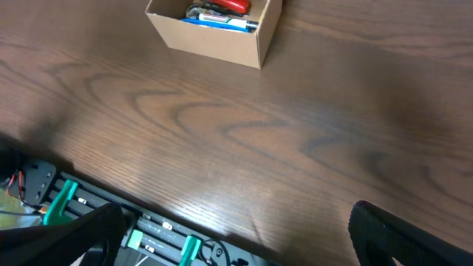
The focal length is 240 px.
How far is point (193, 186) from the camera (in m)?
0.393
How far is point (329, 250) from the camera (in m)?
0.340
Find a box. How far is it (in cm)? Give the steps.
Pixel: (237, 47)
Opposite edges: (160, 34), (272, 34)
Apparent span = 272 - 160 = 112 px
Physical span ≈ 19.8 cm
Distance from the camera = focal length * physical span / apparent span = 240 * 19.8 / 112 = 42.4 cm
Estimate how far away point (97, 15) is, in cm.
52.7
